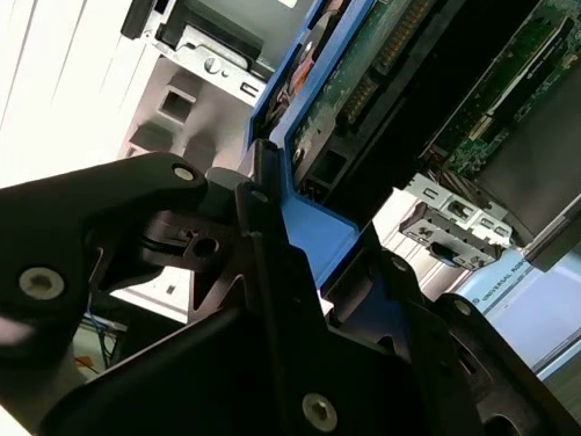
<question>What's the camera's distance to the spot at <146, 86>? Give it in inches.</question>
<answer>17.5</answer>
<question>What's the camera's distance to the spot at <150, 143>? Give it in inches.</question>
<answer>17.7</answer>
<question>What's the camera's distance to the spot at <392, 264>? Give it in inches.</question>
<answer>5.1</answer>
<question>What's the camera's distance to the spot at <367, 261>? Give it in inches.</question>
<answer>5.3</answer>
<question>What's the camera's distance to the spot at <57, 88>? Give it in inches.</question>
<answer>17.6</answer>
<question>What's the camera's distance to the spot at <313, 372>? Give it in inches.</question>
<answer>2.9</answer>
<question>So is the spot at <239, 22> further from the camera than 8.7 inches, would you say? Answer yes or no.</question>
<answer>Yes</answer>
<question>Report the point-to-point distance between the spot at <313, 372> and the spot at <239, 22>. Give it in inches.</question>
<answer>10.1</answer>
